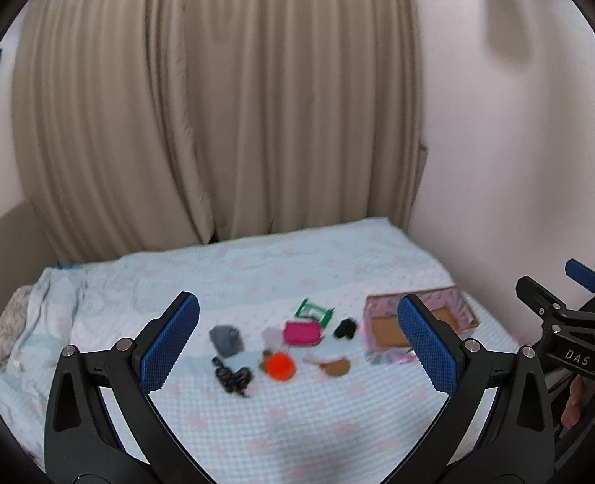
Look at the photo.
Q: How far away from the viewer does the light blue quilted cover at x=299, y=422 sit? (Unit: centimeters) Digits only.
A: 42.4
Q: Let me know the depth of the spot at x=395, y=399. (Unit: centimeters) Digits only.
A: 44.6
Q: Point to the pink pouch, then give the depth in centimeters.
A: x=302, y=333, 61.2 cm
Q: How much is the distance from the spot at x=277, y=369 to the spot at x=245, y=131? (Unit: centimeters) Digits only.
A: 81.2
